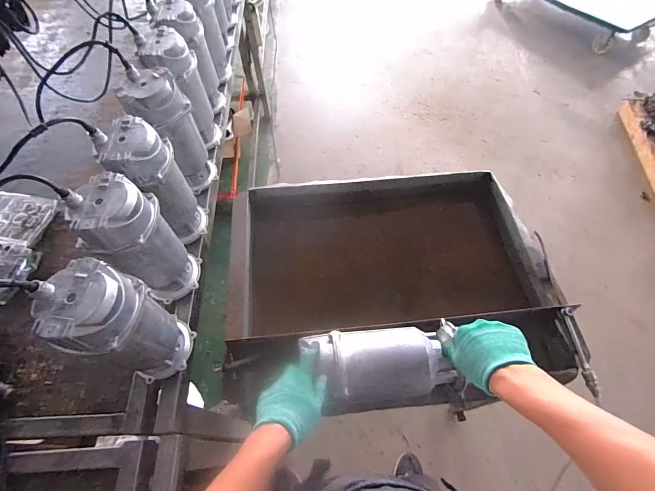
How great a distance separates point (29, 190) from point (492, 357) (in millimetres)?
1160

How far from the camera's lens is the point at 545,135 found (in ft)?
6.751

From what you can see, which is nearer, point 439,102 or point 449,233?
point 449,233

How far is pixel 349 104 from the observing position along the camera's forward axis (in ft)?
8.358

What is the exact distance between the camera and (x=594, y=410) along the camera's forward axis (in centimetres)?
39.1

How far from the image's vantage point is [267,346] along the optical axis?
0.764 meters

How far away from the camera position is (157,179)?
0.683 m

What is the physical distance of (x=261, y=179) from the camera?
2024 millimetres

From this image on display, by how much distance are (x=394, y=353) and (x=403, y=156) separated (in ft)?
5.793

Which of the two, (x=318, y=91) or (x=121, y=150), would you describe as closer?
(x=121, y=150)

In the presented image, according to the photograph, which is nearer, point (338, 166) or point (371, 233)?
point (371, 233)

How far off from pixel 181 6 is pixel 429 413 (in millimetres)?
1623

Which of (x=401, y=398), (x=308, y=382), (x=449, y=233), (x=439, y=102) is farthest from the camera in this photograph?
(x=439, y=102)

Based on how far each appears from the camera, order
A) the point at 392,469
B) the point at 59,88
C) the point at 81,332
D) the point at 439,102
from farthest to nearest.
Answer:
the point at 439,102 → the point at 392,469 → the point at 59,88 → the point at 81,332

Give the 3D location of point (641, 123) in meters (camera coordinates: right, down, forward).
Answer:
(1.937, -0.751, 2.123)

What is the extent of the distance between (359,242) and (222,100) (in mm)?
650

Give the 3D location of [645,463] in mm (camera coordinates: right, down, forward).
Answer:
(303, 207, 328)

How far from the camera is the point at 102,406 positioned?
2.254ft

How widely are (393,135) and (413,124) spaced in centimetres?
15.2

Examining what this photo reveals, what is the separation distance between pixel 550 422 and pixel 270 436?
13.65 inches

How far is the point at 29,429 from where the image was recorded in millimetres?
678

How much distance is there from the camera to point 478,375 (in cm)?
47.9

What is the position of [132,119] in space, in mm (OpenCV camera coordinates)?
(-375, -243, 663)
